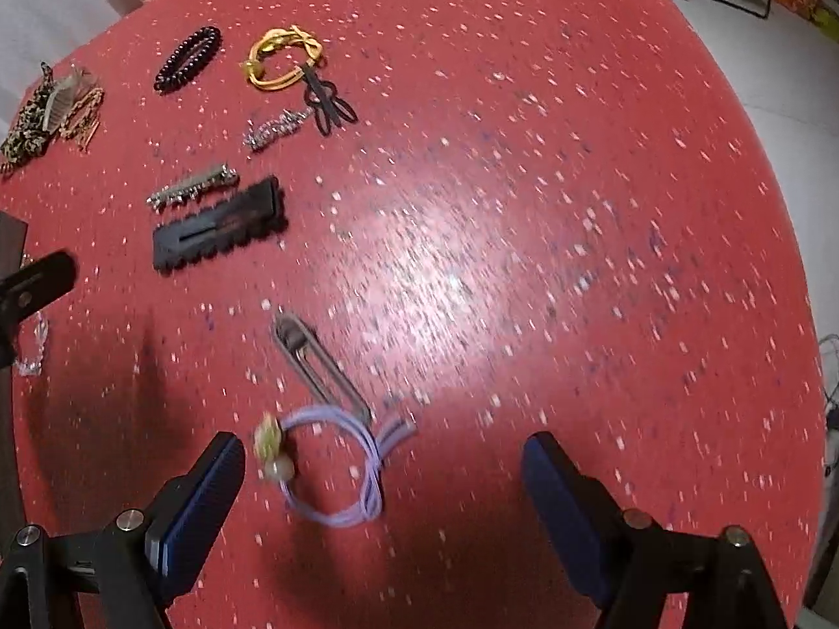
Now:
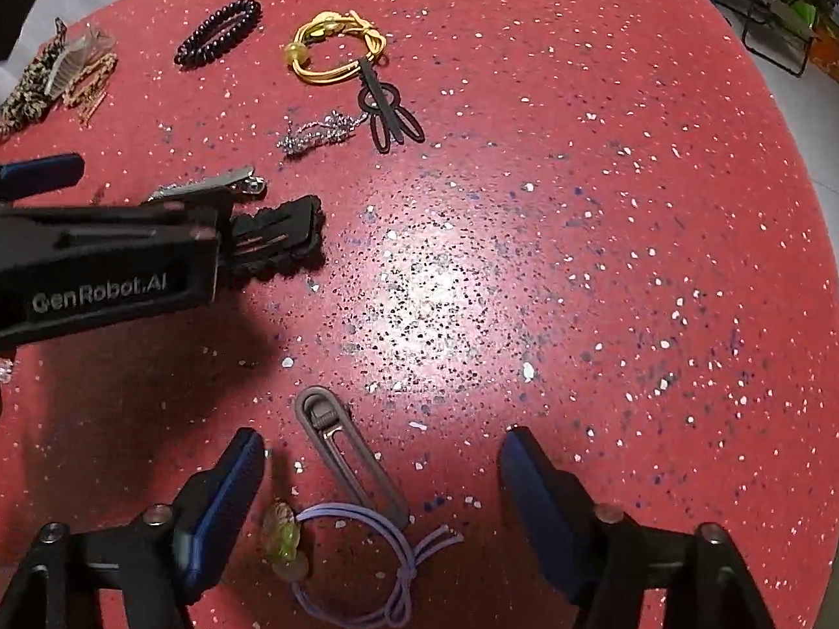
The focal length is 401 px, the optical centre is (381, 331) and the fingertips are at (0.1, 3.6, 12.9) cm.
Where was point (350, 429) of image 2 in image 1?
[316, 346]
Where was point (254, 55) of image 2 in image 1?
[220, 74]
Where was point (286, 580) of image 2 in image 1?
[275, 482]
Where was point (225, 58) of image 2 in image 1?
[196, 80]
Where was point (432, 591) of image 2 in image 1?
[398, 483]
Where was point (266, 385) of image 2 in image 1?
[250, 325]
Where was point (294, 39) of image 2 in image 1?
[249, 56]
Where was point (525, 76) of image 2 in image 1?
[441, 55]
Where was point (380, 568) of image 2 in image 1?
[352, 463]
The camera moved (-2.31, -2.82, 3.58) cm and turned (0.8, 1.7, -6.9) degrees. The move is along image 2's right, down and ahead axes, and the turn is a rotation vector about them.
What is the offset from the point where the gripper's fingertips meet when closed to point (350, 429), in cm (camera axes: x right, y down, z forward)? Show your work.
Match in image 1: (316, 346)
Lens distortion: small
Without the rotation = (316, 346) rotated by (-0.8, -1.7, 6.9) degrees = (302, 343)
Disparity in y = 343 - 429 = -86 px
Pixels from centre = 343 - 331 = 12 px
Depth = (focal length * move down - pixels from centre * move ahead) / disparity = (401 * (-2.82) - 12 * 3.58) / (-86) = (-1130.82 - 42.96) / (-86) = -1173.78 / (-86) = 13.6 cm
Right of the camera = (x - centre x) * depth / focal length = (350 - 381) * 13.6 / 401 = -1.1 cm
Down from the camera = (y - centre y) * depth / focal length = (429 - 331) * 13.6 / 401 = 3.3 cm
Offset = (right, down, depth) - fingertips = (-1.1, 3.3, 13.6) - (0.1, 3.6, 12.9) = (-1.2, -0.3, 0.7) cm
If I closed now, would that point be between the fingertips? maybe
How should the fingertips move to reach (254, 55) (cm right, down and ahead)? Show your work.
Match in image 1: (220, 74)
Lens distortion: too large to triangulate
Estimated depth: about 18.3 cm
Right of the camera: about -7.3 cm
Down from the camera: about -16.0 cm
Offset = (right, down, depth) - fingertips = (-7.3, -16.0, 18.3) - (0.1, 3.6, 12.9) = (-7.4, -19.6, 5.4) cm
If I closed now, would that point be between the fingertips? no
